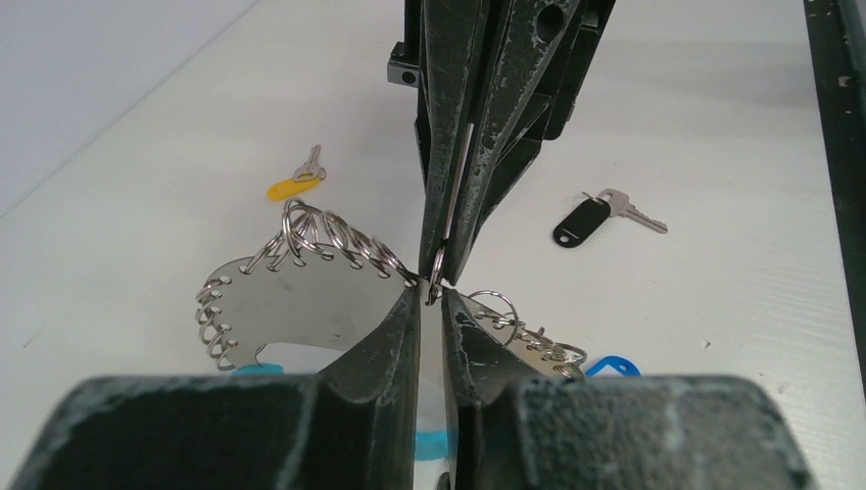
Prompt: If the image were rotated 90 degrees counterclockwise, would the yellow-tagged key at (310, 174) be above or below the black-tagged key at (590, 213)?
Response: below

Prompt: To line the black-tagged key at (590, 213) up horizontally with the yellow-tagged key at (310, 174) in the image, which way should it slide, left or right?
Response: left

